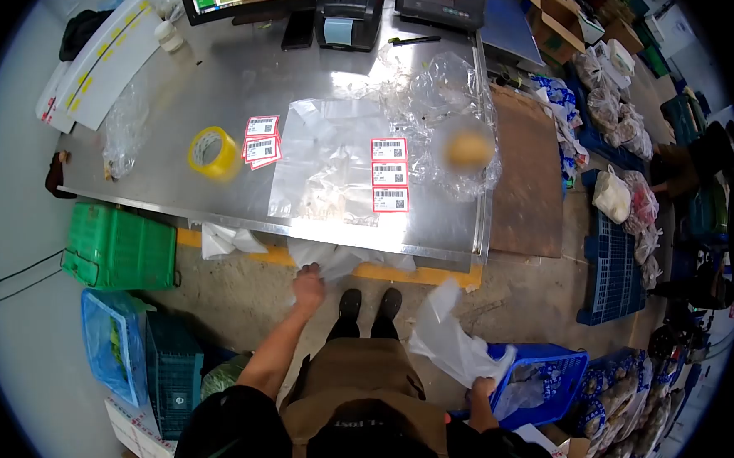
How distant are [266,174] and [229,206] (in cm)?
10.2

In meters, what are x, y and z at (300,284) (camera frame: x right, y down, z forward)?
(-0.153, 0.128, 0.567)

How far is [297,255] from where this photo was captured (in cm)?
75.4

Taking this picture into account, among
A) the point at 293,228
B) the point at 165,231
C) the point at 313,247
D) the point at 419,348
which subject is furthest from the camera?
the point at 165,231

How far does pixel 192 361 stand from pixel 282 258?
27.74 inches

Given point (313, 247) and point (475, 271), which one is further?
point (475, 271)

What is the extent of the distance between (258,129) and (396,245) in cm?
37.5

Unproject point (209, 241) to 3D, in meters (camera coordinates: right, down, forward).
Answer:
(-0.468, 0.037, 0.658)

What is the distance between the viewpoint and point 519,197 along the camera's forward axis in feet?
2.323

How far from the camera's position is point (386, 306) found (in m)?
1.214

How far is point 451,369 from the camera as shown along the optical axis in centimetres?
70.3

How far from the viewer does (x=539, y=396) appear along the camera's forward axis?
1.034m

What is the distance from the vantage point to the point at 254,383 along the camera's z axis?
13.62 inches

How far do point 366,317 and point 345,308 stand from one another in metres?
0.119

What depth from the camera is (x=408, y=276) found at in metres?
1.285

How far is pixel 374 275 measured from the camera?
1278 mm

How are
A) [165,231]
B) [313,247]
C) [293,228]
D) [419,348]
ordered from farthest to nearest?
[165,231] → [419,348] → [313,247] → [293,228]

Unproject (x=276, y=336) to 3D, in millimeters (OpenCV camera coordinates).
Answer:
(-163, 195, 414)

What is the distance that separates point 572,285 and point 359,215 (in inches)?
68.72

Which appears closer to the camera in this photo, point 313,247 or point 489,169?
point 489,169

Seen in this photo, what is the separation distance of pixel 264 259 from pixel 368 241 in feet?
3.146

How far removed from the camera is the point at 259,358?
376mm
